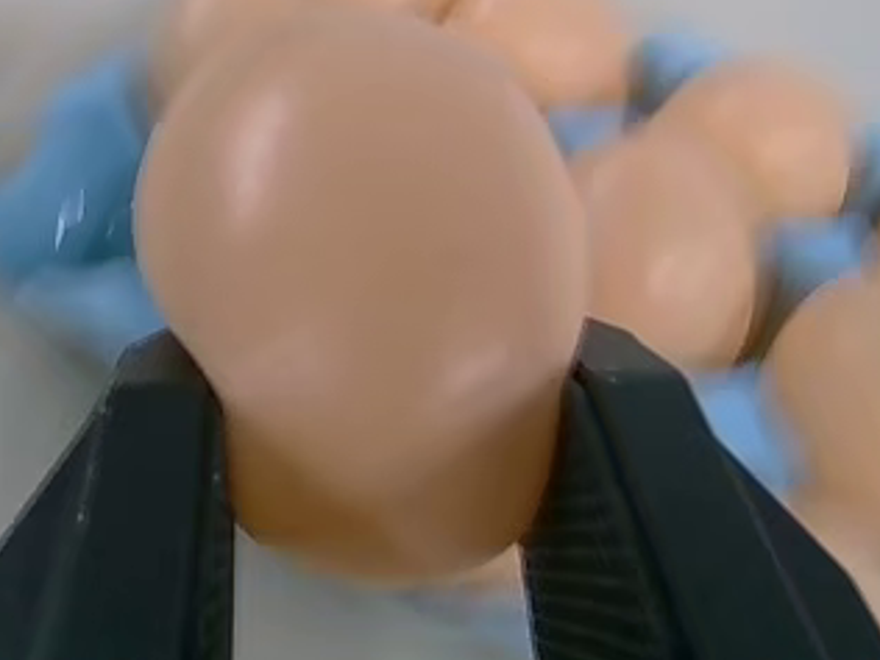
I need the width of the egg located at [360, 229]. Measure in millimetres. Just the number.
32
Measure the egg located at [360, 229] for me, longest side. Measure in millimetres. Just the number.
45
